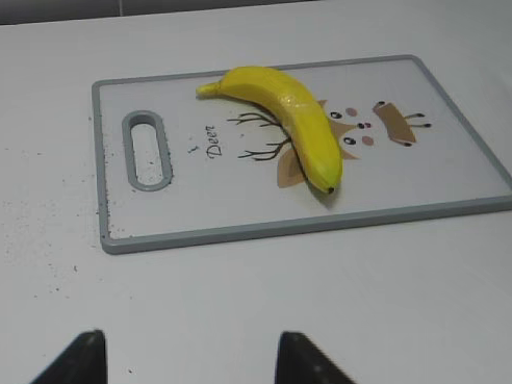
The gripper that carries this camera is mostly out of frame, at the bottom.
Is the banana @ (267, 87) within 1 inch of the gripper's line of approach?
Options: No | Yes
No
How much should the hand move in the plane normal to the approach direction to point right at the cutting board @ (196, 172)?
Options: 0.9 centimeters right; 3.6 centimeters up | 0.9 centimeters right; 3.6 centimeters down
0.9 centimeters right; 3.6 centimeters down
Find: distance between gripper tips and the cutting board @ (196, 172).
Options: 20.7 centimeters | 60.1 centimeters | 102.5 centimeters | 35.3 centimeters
35.3 centimeters
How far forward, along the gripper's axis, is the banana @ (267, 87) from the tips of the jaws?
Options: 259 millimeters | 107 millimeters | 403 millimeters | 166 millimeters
403 millimeters
